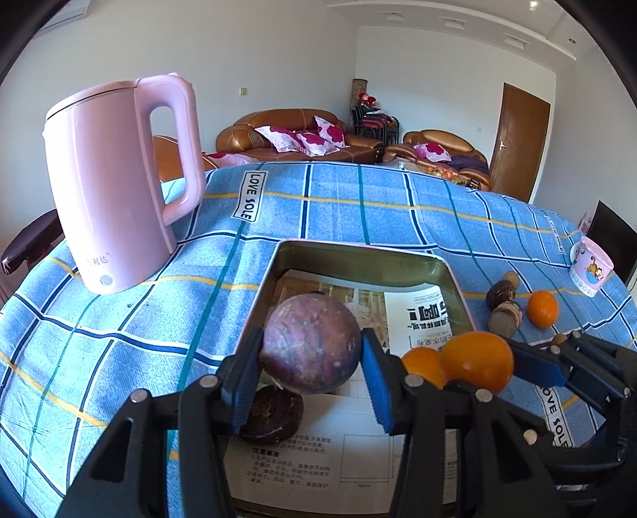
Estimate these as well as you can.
(1) Does the purple round fruit at 313,348 span less than 100 millimetres in width? Format: JSON
Solution: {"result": true}
(2) Toward which side of the frame must the pink kettle at 116,218 be moved to get to the small orange fruit at 478,358? Say left or right. Format: JSON
Solution: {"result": "right"}
(3) In the picture, would the small orange fruit at 478,358 be moved right or left to get to the purple round fruit at 313,348? Format: JSON
Solution: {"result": "left"}
(4) Does the purple round fruit at 313,348 lie closer to the camera than the pink kettle at 116,218, or farther from it? Format: JSON
Solution: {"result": "closer"}
(5) To place the dark brown fruit at 275,416 at the small orange fruit at 478,358, which direction across the image would it travel, left or right? Format: JSON
Solution: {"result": "right"}
